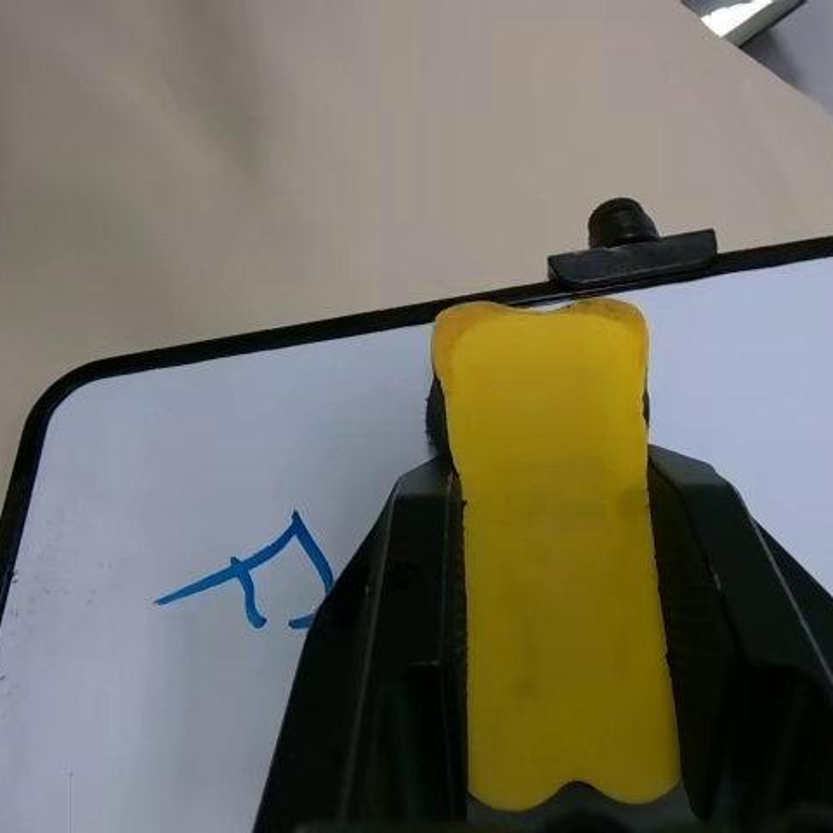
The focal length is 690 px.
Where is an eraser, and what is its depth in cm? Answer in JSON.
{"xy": [552, 571], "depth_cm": 8.5}
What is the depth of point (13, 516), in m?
0.12
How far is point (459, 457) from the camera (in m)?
0.09
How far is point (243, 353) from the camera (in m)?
0.13
